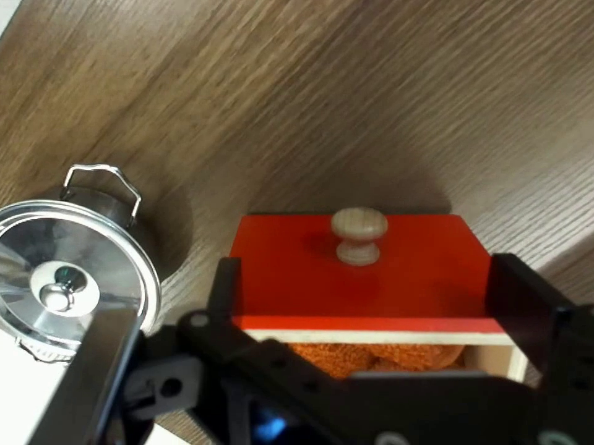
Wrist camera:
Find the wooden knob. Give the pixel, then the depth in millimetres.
<359, 232>, 200 mm
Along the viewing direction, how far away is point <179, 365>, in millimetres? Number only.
110
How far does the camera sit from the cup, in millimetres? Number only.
Not in frame.
